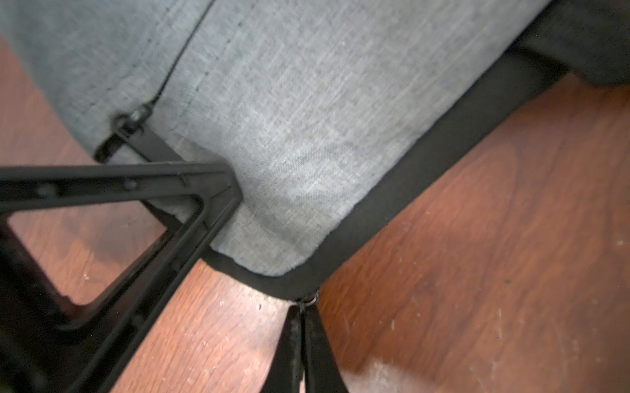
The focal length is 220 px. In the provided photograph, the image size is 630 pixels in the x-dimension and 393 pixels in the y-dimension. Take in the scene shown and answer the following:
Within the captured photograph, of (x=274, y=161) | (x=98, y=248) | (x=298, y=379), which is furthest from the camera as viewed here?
(x=98, y=248)

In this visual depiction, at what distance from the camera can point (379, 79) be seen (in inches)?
3.02

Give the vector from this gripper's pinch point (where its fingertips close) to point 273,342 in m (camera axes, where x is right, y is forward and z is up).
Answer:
(-0.016, 0.005, -0.012)

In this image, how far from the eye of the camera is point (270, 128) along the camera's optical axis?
0.086m

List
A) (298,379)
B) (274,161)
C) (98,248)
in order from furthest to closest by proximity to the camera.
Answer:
(98,248) → (274,161) → (298,379)

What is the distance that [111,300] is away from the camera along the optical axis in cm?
7.7

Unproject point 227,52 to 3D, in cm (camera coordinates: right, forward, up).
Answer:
(-3.2, 8.7, 5.2)

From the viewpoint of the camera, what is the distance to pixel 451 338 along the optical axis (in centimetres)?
8.4

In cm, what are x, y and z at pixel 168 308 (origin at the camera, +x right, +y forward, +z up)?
(-7.1, 11.3, -5.4)

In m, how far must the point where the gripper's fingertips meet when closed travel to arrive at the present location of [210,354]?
0.055

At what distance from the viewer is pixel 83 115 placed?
0.101m

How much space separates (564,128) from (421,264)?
0.207ft

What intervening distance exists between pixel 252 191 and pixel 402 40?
0.245 ft

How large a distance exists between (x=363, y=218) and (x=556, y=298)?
70mm

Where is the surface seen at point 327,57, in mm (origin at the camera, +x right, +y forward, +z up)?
(7, 79, 46)

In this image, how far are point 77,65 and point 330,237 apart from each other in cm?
13.1

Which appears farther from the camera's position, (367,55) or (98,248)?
(98,248)

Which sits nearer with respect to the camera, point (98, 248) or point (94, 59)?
point (94, 59)

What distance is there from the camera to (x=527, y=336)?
0.079 metres

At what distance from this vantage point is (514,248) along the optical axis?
0.079m

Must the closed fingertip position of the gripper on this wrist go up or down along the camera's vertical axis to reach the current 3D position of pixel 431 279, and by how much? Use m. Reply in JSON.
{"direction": "up", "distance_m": 0.020}

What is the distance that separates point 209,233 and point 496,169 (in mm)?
109

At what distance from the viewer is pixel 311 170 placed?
0.279ft

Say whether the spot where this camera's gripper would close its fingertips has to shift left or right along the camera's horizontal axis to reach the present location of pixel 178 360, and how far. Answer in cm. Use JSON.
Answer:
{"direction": "left", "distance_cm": 6.7}

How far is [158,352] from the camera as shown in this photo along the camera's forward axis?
0.115 m

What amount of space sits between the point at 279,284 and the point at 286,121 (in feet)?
0.208
